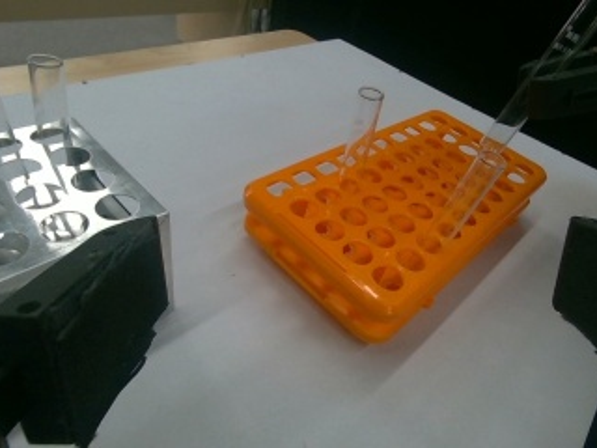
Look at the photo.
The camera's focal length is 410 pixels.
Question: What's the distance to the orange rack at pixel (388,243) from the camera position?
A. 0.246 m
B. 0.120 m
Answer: A

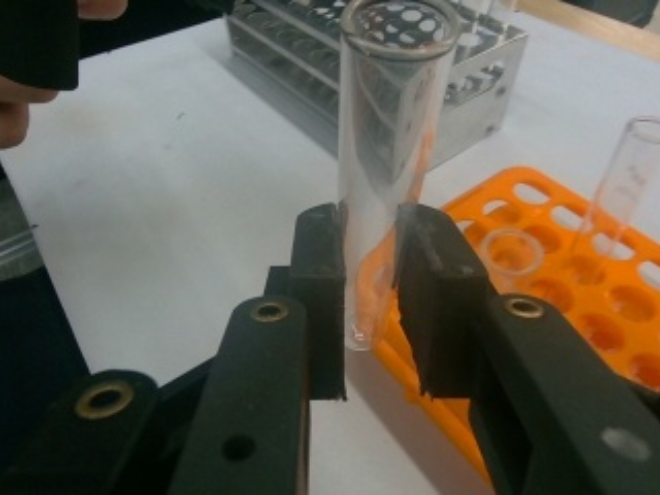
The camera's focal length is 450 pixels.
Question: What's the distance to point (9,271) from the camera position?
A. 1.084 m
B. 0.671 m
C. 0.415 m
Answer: A

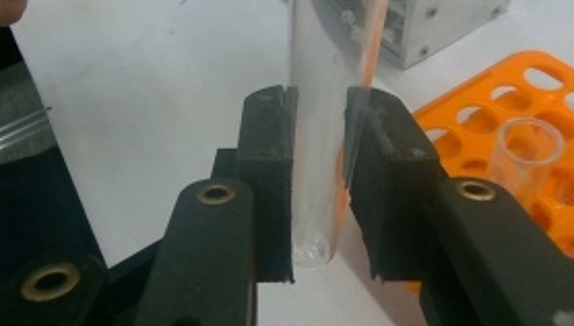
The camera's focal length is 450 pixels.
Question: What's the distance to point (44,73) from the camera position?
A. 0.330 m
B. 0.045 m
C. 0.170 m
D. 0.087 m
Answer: A

